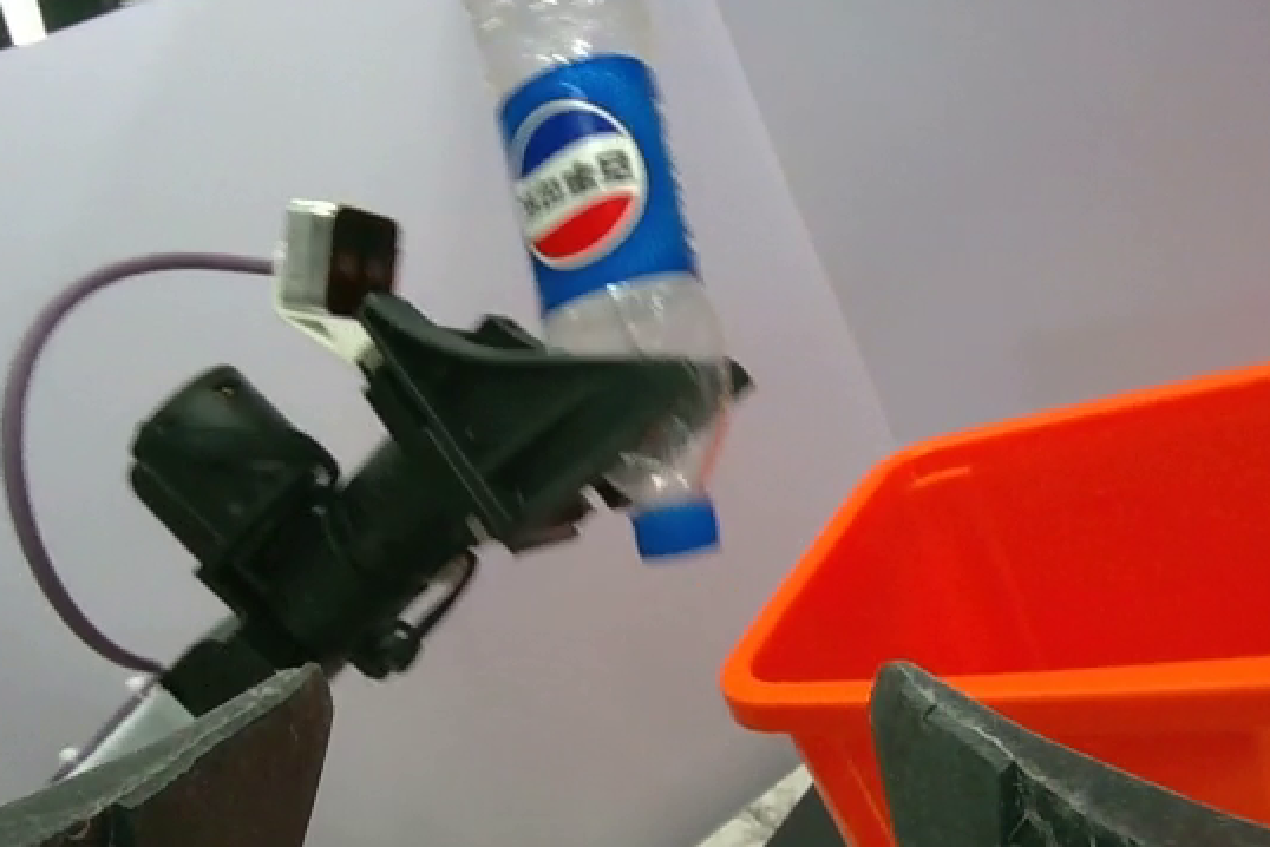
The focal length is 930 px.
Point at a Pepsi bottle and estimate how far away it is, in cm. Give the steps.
Pixel: (565, 53)
Endpoints: (537, 280), (691, 243)
Size in pixels = √((691 - 537)² + (280 - 243)²) = 158 px
True size ≈ 5.4 cm
Depth = focal length · true size / size in pixels = 930 · 5.4 / 158 = 31.8 cm
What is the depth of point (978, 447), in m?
0.600
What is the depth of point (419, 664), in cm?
88.4
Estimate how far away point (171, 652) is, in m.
0.788
